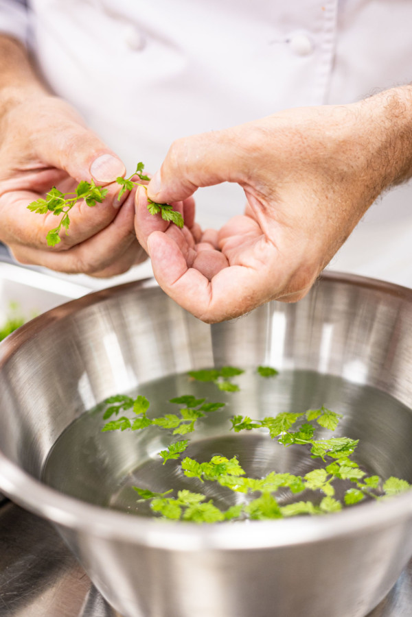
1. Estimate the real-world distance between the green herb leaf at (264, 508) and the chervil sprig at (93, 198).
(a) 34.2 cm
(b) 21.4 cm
b
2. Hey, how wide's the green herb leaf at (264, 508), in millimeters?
18 mm.
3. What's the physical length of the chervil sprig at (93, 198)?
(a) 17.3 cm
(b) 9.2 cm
b
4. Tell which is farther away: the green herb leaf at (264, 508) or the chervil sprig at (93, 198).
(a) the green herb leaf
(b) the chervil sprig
b
